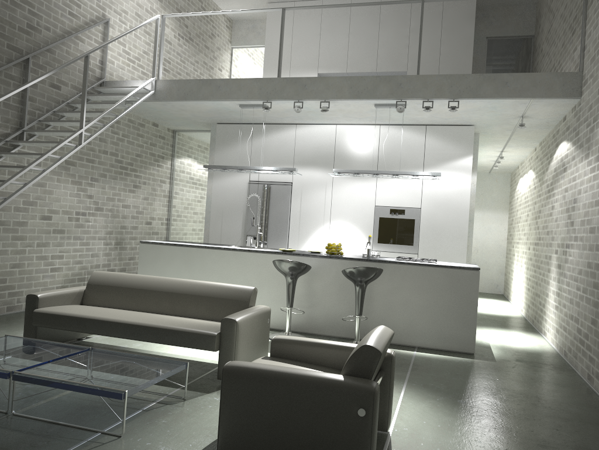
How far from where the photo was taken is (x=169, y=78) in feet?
31.5

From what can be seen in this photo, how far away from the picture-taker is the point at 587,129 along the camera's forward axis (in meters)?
5.61

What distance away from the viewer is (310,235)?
330 inches

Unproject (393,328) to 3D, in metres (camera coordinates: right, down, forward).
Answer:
(1.11, 1.21, 6.09)

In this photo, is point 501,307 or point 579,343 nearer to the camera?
point 579,343

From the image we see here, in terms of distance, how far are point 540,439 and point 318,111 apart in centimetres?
526

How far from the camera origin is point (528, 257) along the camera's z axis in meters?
9.18

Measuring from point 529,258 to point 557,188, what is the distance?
2371mm

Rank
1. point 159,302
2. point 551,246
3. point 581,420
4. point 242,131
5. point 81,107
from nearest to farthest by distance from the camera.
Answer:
point 581,420 < point 159,302 < point 81,107 < point 551,246 < point 242,131

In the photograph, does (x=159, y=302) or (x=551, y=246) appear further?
(x=551, y=246)

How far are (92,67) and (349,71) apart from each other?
16.4 feet

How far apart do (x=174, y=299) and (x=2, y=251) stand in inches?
107

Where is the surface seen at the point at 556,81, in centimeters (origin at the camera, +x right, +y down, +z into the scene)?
(299, -166, 604)

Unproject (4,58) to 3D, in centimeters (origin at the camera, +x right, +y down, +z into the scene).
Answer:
(-347, -195, 610)

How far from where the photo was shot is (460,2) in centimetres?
987

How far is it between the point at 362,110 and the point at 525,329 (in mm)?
4078

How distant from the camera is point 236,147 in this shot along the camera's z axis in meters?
8.77

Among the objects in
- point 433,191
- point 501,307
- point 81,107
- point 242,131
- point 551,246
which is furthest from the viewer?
point 501,307

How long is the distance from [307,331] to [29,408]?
3523 mm

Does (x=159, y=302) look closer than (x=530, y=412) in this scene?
No

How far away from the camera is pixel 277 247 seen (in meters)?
8.48

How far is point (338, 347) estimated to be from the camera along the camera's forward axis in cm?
341

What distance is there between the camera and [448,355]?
18.7 feet
